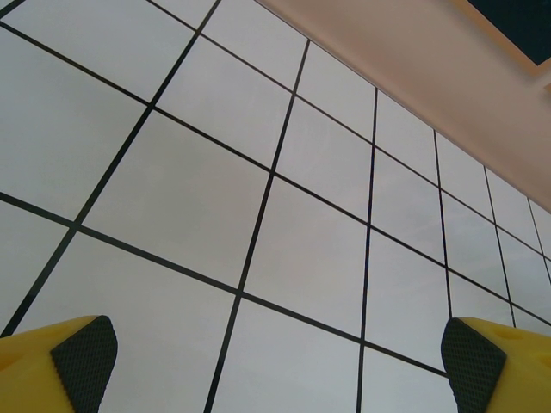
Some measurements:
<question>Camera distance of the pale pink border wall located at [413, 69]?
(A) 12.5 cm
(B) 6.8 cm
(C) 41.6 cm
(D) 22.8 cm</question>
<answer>(C)</answer>
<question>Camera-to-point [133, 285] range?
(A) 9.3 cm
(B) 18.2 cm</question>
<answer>(B)</answer>
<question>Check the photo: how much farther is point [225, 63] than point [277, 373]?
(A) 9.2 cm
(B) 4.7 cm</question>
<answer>(A)</answer>
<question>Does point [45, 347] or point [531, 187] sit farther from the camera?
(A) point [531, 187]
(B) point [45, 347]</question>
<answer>(A)</answer>
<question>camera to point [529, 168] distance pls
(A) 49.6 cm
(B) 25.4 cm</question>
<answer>(A)</answer>
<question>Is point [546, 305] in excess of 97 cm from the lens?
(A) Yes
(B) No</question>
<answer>(B)</answer>
